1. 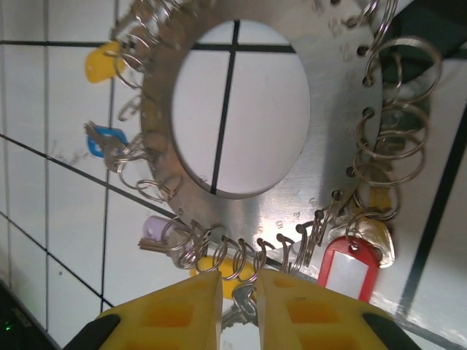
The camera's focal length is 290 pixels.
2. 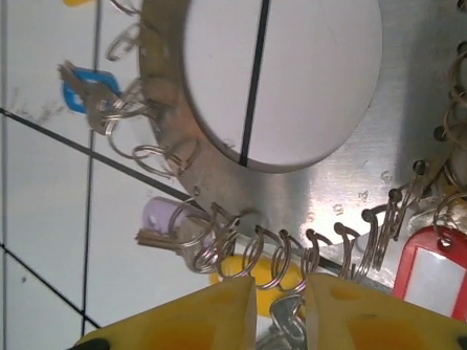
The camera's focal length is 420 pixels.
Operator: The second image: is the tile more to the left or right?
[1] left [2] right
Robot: [1] left
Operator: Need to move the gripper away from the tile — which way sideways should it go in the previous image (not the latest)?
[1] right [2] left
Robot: [1] right
